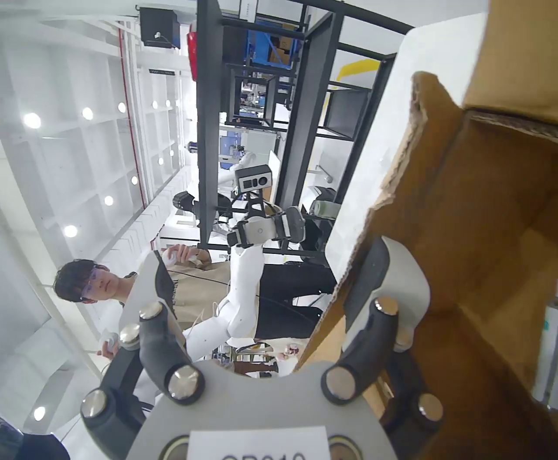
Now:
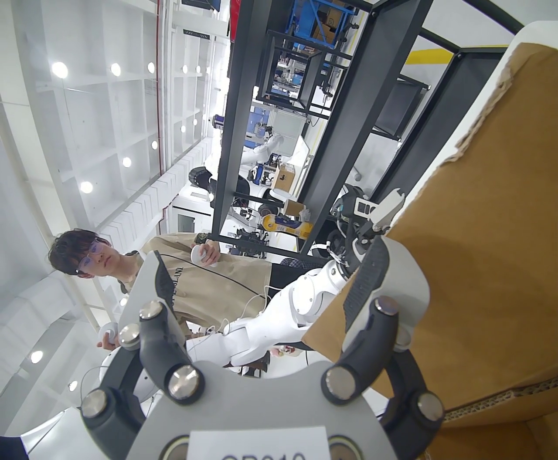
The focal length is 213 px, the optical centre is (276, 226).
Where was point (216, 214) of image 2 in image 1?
[201, 227]
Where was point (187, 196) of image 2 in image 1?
[173, 225]
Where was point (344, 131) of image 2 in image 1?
[299, 139]
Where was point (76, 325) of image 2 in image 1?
[76, 374]
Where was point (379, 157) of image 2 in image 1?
[343, 158]
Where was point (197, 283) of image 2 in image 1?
[193, 292]
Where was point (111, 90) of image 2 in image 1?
[86, 133]
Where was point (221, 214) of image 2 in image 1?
[206, 226]
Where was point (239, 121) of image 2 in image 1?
[210, 143]
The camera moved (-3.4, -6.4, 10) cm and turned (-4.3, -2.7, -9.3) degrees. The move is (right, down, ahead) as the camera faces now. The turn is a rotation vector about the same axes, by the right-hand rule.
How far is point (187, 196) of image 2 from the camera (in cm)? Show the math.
In image 1: (173, 225)
Lens distortion: small
With the camera's turn undone = (173, 225) rotated by (4.3, 2.7, 9.3) degrees = (187, 194)
Shift in y = 194 − 196 = -2 px, too small to triangulate
Depth by eye ≈ 497.9 cm
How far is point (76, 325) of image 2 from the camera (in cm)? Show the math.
In image 1: (76, 374)
Lens distortion: too large to triangulate
Depth by eye ≈ 365.9 cm
